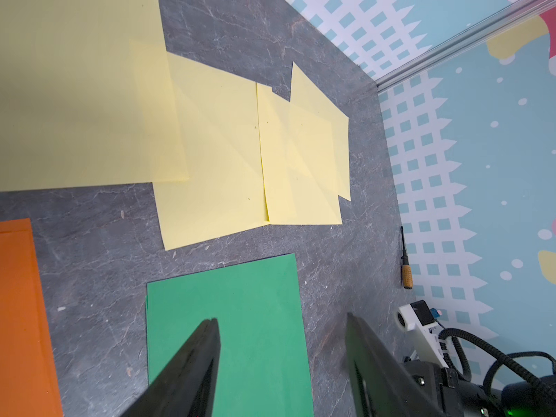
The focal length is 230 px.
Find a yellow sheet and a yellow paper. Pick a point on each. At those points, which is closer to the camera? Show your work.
Yellow sheet: at (295, 135), depth: about 37.9 cm
Yellow paper: at (212, 206), depth: about 25.0 cm
Compare the depths: 25.0 < 37.9
Answer: yellow paper
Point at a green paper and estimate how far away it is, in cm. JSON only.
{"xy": [246, 294], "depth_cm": 26.2}
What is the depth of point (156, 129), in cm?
22.2
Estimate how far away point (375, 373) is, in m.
0.067
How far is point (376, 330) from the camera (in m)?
0.460
